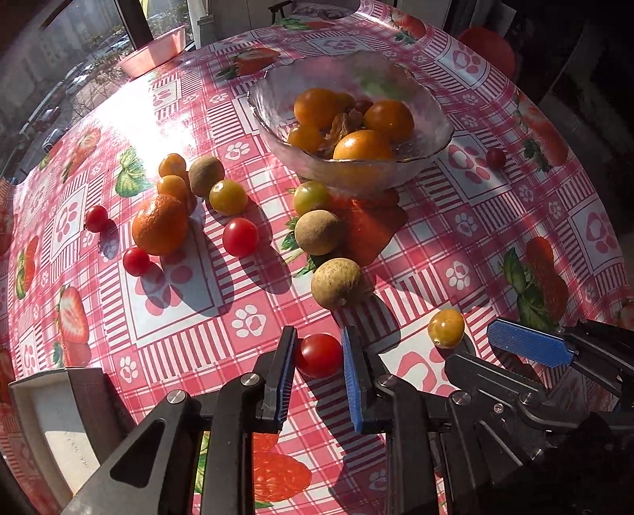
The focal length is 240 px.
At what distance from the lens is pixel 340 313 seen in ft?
0.426

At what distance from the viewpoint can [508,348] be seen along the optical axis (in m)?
0.110

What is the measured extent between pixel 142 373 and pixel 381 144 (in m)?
0.202

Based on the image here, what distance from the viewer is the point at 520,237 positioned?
0.146 meters

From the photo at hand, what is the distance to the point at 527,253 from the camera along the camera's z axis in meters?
0.142

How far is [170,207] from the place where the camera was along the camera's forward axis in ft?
0.386

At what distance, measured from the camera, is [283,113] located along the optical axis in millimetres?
151

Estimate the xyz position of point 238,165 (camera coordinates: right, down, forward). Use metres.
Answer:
(-0.058, -0.075, 0.157)

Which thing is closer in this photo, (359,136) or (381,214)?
(359,136)

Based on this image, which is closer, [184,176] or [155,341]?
[155,341]

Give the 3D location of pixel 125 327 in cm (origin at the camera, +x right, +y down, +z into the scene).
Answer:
(-13.1, 3.8, 12.4)

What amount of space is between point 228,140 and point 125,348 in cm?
17.1

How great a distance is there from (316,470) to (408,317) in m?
0.104

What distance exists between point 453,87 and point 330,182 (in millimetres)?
226

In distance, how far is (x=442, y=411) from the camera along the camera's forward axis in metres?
0.062

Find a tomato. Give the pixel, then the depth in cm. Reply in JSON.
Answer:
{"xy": [320, 353], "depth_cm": 10.3}

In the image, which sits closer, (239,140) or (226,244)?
(226,244)

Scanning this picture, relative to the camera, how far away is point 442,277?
0.136m
